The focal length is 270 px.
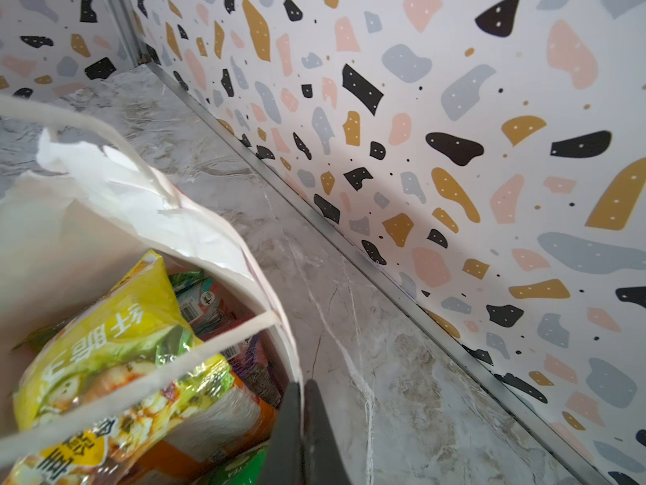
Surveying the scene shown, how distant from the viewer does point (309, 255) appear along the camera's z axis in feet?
1.34

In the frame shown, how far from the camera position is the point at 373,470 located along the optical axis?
12.07 inches

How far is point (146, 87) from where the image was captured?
50.4 centimetres

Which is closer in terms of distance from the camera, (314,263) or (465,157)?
(465,157)

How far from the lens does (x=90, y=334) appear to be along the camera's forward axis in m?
0.13

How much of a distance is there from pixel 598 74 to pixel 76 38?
2.445 feet

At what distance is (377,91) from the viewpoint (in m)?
0.28

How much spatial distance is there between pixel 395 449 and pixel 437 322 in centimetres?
17.6

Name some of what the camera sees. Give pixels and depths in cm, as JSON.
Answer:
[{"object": "yellow packet", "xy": [109, 336], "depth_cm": 12.7}]

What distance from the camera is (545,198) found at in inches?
9.37

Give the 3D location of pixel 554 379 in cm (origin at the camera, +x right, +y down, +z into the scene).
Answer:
(26.8, 14.9, 34.0)

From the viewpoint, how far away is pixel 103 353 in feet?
0.41

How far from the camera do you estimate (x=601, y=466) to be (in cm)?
36.4

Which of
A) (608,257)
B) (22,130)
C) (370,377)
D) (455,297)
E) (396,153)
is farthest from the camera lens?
(22,130)

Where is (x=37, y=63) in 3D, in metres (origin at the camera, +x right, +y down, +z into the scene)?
(-0.520, -0.303, 0.451)

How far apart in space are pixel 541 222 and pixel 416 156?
0.396 ft

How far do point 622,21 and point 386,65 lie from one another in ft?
0.48

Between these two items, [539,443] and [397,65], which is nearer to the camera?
[397,65]
